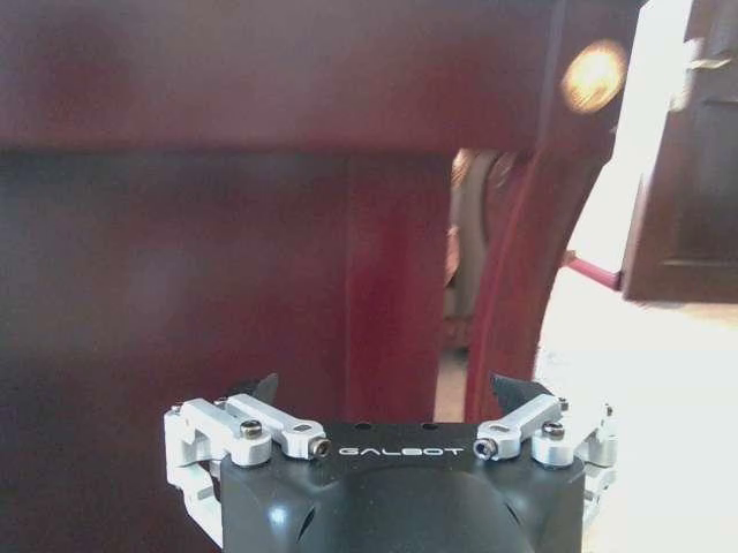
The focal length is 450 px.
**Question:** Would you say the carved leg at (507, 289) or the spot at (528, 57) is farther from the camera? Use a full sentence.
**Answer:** Of the carved leg at (507, 289) and the spot at (528, 57), the more distant from the viewpoint is the carved leg at (507, 289).

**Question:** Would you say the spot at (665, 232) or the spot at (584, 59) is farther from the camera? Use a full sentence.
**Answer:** Of the spot at (665, 232) and the spot at (584, 59), the more distant from the viewpoint is the spot at (665, 232).

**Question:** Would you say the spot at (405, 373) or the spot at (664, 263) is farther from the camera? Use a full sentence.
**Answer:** Of the spot at (405, 373) and the spot at (664, 263), the more distant from the viewpoint is the spot at (664, 263).

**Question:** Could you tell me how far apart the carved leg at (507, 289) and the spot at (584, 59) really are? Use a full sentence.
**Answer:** Between the carved leg at (507, 289) and the spot at (584, 59), the distance is 0.21 m.

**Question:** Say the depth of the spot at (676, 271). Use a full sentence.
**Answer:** In this image, the depth of the spot at (676, 271) is roughly 1.86 m.

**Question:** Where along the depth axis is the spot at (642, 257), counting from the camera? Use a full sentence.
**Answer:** The range from the camera to the spot at (642, 257) is 1.86 m.

